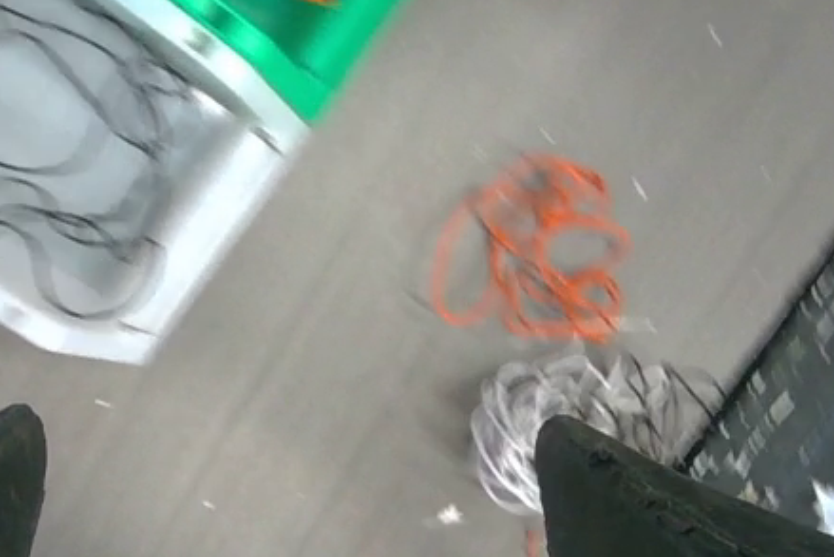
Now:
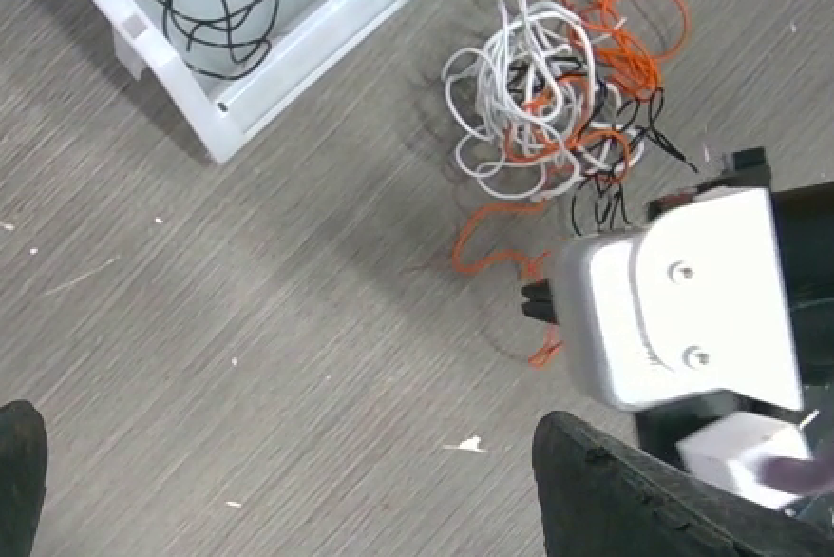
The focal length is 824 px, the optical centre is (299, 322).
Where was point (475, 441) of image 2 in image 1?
[454, 511]
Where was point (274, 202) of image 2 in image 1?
[208, 357]
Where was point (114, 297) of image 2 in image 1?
[81, 481]
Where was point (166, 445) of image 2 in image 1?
out of view
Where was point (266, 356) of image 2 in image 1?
[237, 492]
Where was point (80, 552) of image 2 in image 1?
out of view
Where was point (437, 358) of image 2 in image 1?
[401, 451]
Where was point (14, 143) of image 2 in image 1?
out of view
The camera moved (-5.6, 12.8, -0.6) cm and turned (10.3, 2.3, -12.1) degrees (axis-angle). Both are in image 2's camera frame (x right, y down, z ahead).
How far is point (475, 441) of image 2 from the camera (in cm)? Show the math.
In image 1: (454, 511)
Lens distortion: small
Without the rotation = (454, 511) rotated by (-10.3, -2.3, 12.1) degrees = (367, 700)
Disparity in y = 700 - 441 = 259 px
Pixels from centre = 700 - 322 = 378 px
Depth = (focal length · move down - pixels from centre · move ahead) / disparity = (824 · 12.8 - 378 · (-0.6)) / 259 = (10547.2 - (-226.8)) / 259 = 10774 / 259 = 41.6 cm
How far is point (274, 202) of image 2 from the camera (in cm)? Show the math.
In image 1: (208, 357)
Lens distortion: small
Without the rotation = (208, 357) rotated by (-10.3, -2.3, 12.1) degrees = (151, 483)
Disparity in y = 483 - 202 = 281 px
Pixels from centre = 483 - 322 = 161 px
Depth = (focal length · move down - pixels from centre · move ahead) / disparity = (824 · 12.8 - 161 · (-0.6)) / 281 = (10547.2 - (-96.6)) / 281 = 10643.8 / 281 = 37.9 cm
